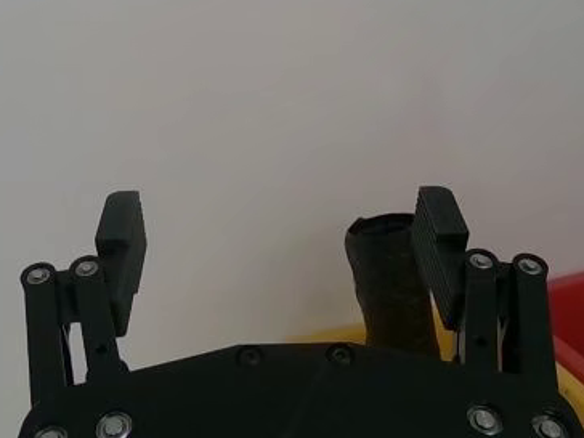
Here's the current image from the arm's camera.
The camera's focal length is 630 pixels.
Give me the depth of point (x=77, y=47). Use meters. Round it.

0.39 m.

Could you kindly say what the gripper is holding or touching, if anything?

The gripper is open and isn't grasping anything between its fingers, though a dark, roughly cylindrical object appears right beside its right finger and may be touching it.

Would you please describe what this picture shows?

A black two-fingered gripper is open in front of a plain pale surface, with a dark, roughly cylindrical object by its right finger and some yellow and red items partly visible behind it.

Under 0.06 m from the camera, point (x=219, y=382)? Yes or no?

No.

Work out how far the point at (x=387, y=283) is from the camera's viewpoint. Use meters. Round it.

0.40 m.

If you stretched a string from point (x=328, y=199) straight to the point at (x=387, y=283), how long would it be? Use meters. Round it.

0.08 m.

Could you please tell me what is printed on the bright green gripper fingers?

The gripper fingers are actually black rather than bright green, and no printing is visible on them.

